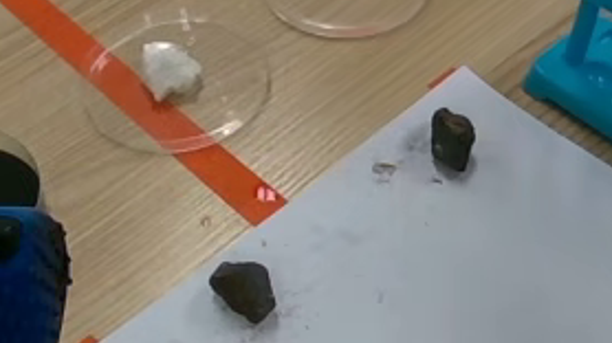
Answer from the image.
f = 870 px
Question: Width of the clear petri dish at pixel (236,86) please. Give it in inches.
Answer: around 3.5 inches

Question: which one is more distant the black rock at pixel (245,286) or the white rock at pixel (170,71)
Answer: the white rock

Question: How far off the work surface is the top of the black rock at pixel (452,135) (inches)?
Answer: around 0.8 inches

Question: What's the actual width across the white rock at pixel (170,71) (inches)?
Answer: around 1.1 inches

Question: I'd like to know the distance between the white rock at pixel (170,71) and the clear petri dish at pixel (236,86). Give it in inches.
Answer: around 1.3 inches

